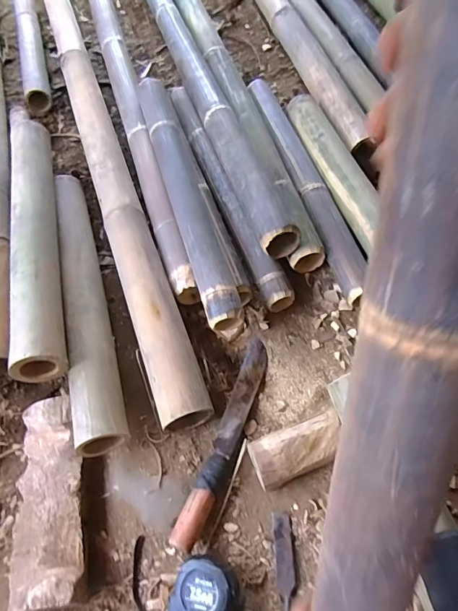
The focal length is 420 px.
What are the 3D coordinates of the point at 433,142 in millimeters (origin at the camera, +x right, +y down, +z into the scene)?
(74, -59, 152)

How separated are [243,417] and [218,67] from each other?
858 millimetres

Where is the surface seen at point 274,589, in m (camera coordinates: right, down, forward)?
(0.062, 0.385, 0.568)

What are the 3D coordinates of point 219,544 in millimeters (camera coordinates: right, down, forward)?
(-14, 343, 601)

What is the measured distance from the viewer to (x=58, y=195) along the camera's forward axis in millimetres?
882

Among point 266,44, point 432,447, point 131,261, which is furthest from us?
point 266,44

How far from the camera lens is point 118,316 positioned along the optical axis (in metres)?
0.809

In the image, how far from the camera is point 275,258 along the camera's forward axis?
29.26 inches

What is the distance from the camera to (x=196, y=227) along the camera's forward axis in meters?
0.757

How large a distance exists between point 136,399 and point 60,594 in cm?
28.2

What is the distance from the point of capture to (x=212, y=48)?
42.61 inches

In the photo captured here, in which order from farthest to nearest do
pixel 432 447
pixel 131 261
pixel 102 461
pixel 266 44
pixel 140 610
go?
pixel 266 44
pixel 131 261
pixel 102 461
pixel 140 610
pixel 432 447

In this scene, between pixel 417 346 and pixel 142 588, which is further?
pixel 142 588

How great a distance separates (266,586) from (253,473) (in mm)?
145

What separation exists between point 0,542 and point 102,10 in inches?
53.42

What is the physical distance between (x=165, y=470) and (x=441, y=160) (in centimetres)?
61.3

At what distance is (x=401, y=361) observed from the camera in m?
0.192

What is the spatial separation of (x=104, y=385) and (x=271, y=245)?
1.177 feet

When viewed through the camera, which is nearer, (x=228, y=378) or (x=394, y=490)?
(x=394, y=490)

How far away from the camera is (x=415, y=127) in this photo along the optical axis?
0.515 feet

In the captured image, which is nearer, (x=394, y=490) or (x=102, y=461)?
(x=394, y=490)

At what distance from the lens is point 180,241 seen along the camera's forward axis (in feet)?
2.603

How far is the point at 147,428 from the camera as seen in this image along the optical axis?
2.290ft
